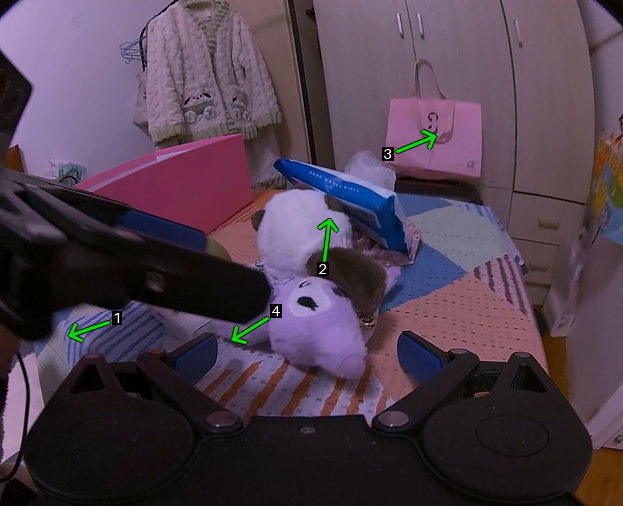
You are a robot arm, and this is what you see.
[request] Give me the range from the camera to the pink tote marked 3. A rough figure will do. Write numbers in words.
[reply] Seventy-seven centimetres
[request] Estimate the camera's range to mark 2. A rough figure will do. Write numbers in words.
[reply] Twenty centimetres
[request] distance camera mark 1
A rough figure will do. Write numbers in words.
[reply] Twenty centimetres
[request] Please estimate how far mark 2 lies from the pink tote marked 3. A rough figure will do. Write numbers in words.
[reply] Seventy-nine centimetres
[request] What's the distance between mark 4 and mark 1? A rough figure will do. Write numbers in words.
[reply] Eighteen centimetres
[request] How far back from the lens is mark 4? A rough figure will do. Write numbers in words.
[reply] Seventeen centimetres
